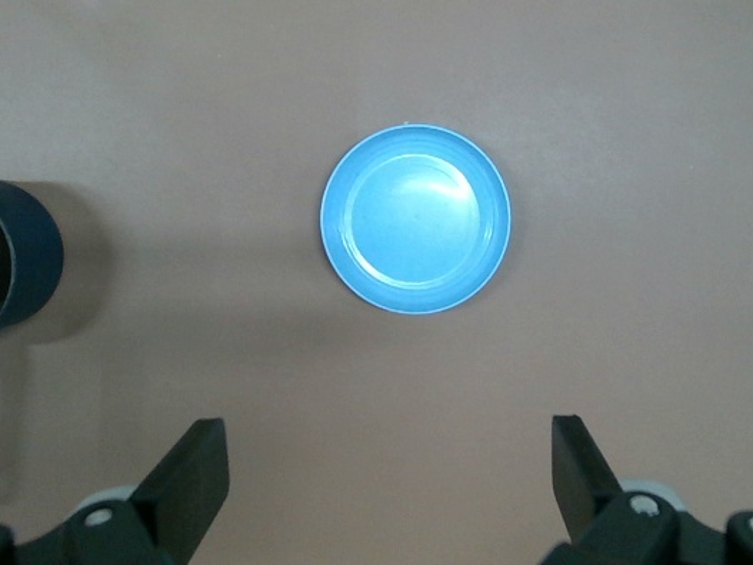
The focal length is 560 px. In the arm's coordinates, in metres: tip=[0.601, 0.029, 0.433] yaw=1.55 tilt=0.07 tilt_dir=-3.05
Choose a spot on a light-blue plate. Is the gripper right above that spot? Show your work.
Light-blue plate: pixel (415, 203)
Spot straight below the gripper: (416, 261)
Gap right in the image ≈ 0.000 m
Gap up in the image ≈ 0.061 m
Image right, in the arm's axes = (cos(yaw), sin(yaw)) = (cos(1.55), sin(1.55)) = (0.021, 1.000)
Image up, in the arm's axes = (-sin(yaw), cos(yaw)) = (-1.000, 0.021)
Move = gap right × image right + gap up × image up = 0.000 × (0.021, 1.000) + 0.061 × (-1.000, 0.021) = (-0.061, 0.001) m
Target = tip + move = (0.601, 0.029) + (-0.061, 0.001) = (0.540, 0.030) m
Length of the move = √((-0.061)² + 0.001²) = 0.061 m
Lined up (within 0.02 m)? 0.061 ≥ 0.02, so no
